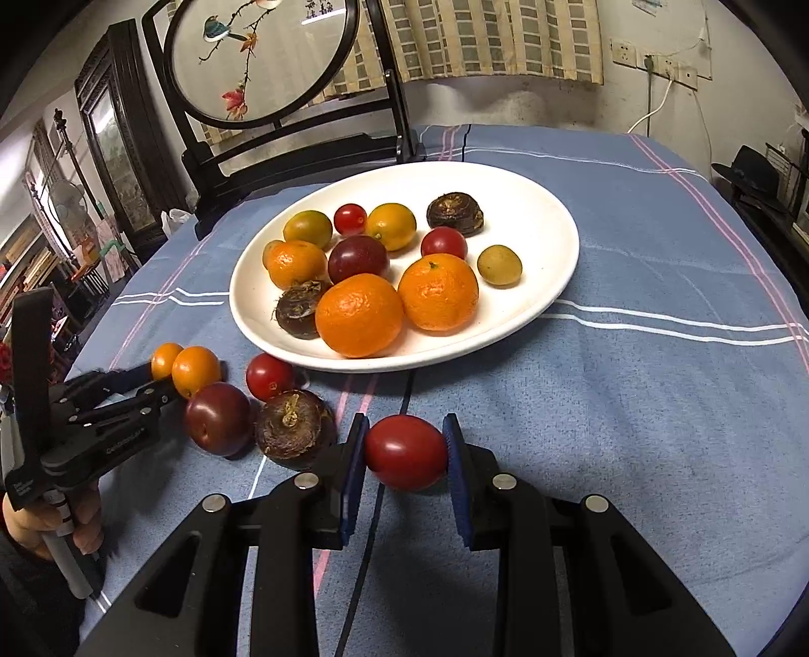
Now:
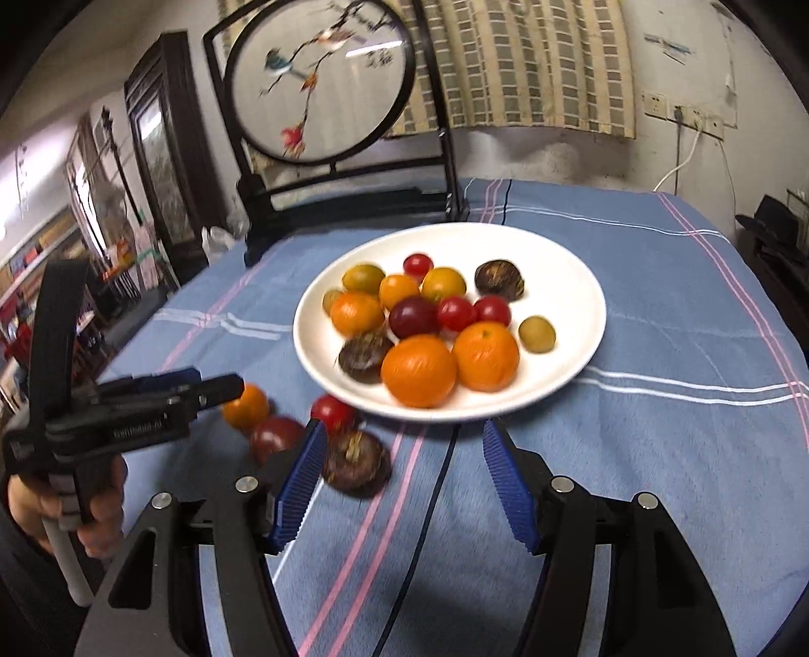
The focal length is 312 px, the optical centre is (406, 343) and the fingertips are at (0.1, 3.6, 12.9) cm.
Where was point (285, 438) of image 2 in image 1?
[219, 409]
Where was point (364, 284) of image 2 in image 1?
[306, 232]
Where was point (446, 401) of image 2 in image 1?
[394, 347]
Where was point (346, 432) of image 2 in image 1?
[283, 395]
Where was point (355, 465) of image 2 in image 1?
[293, 431]
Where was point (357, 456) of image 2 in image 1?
[295, 420]
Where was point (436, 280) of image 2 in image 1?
[379, 216]
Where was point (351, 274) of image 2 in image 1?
[291, 223]
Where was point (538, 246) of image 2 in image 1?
[499, 178]
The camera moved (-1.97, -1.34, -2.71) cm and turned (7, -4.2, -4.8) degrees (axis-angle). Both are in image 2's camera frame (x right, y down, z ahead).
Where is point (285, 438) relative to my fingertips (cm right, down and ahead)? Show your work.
In image 1: (219, 409)
Lens distortion: too large to triangulate
Estimated depth: about 16.6 cm
Right of the camera: about -7.0 cm
Down from the camera: about 5.5 cm
From the fingertips = (right, down, depth) - fingertips = (-7.0, 5.5, 16.6) - (0.1, 3.6, 12.9) = (-7.1, 1.9, 3.7) cm
Between the fingers? no
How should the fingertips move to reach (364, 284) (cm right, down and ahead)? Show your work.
In image 1: (306, 232)
Lens distortion: too large to triangulate
Estimated depth: about 27.2 cm
Right of the camera = (x - centre x) * depth / focal length = (364 - 406) * 27.2 / 312 = -3.7 cm
Down from the camera = (y - centre y) * depth / focal length = (284 - 343) * 27.2 / 312 = -5.1 cm
From the fingertips = (right, down, depth) - fingertips = (-3.7, -5.1, 27.2) - (0.1, 3.6, 12.9) = (-3.8, -8.7, 14.3) cm
Between the fingers? no
